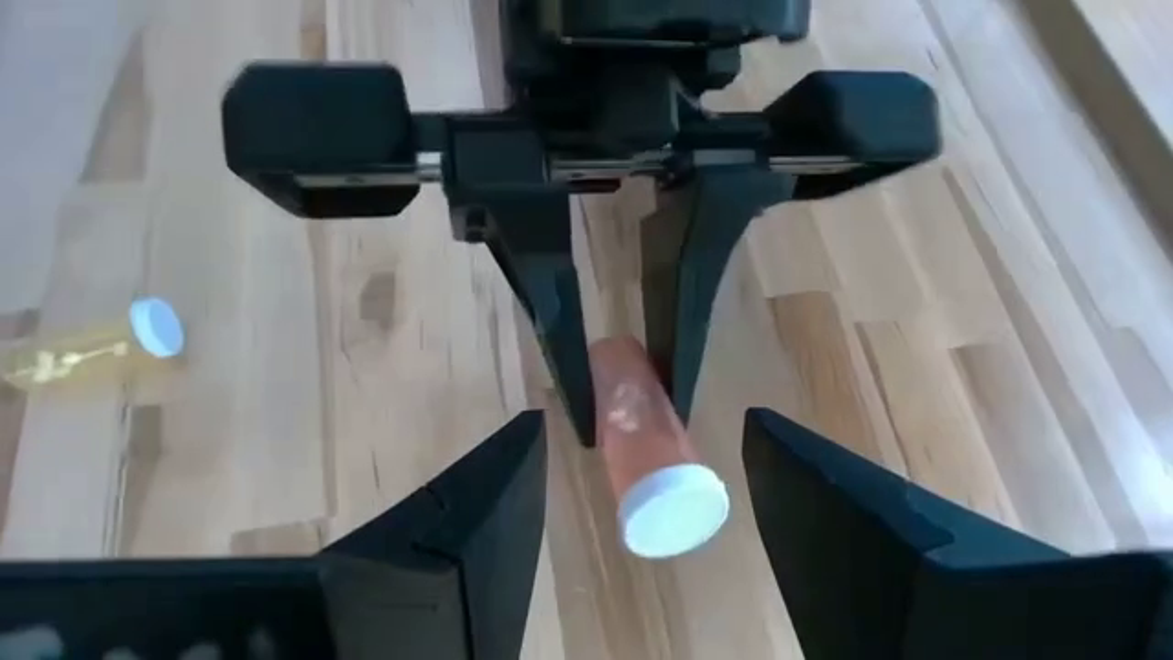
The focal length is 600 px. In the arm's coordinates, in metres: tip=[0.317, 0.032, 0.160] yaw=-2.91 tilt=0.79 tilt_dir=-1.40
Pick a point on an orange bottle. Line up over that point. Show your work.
Orange bottle: at (669, 488)
Where the gripper would land: (634, 468)
Offset right in the image ≈ 0.007 m
Offset up in the image ≈ -0.006 m
Image right, in the arm's axes = (cos(yaw), sin(yaw)) = (cos(-2.91), sin(-2.91)) = (-0.973, -0.230)
Image up, in the arm's axes = (-sin(yaw), cos(yaw)) = (0.230, -0.973)
Move = offset right × image right + offset up × image up = 0.007 × (-0.973, -0.230) + (-0.006) × (0.230, -0.973) = (-0.008, 0.004) m
Goal = tip + move = (0.317, 0.032) + (-0.008, 0.004) = (0.309, 0.036) m
Distance to move = √((-0.008)² + 0.004²) = 0.009 m
Lined up to begin with (within 0.02 m)? 0.009 < 0.02, so yes
